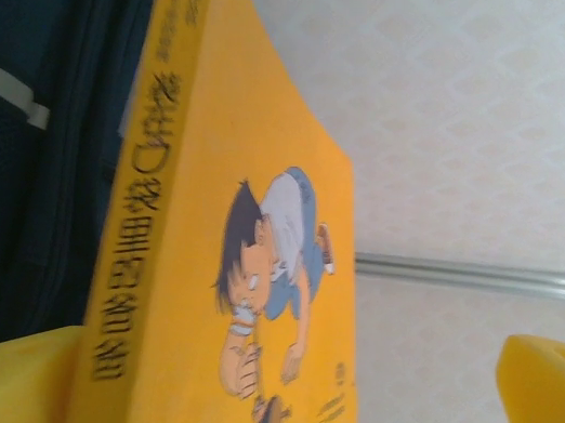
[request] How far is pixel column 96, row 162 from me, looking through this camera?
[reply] 0.220 m
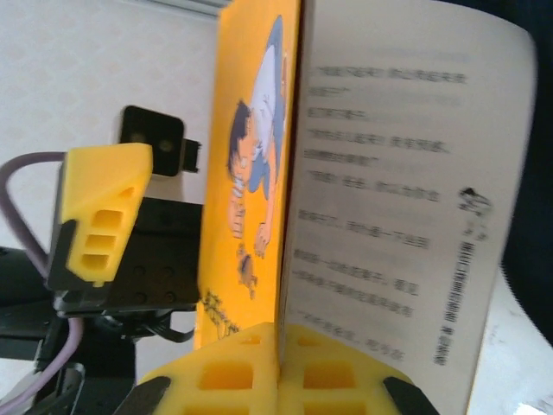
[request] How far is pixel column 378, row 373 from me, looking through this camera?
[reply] 0.065 m
